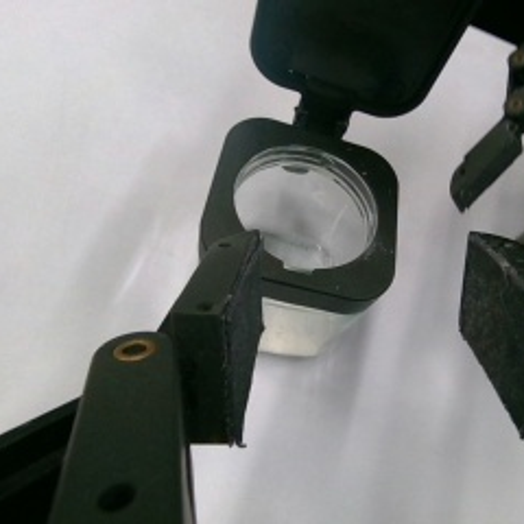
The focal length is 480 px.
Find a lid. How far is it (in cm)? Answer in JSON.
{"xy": [352, 51], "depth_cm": 17.5}
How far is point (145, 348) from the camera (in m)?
0.07
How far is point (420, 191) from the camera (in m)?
0.31
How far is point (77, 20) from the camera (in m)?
0.30
